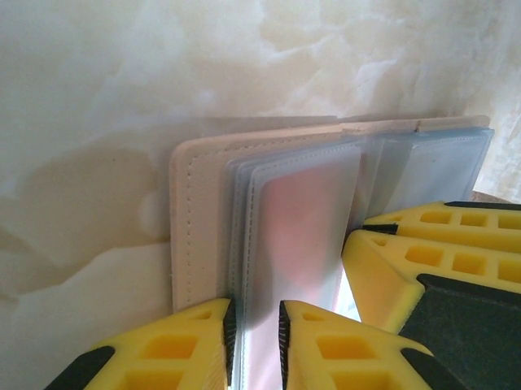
Measured at the fingertips, my distance to the card holder at <196, 220> is 1.4 inches.
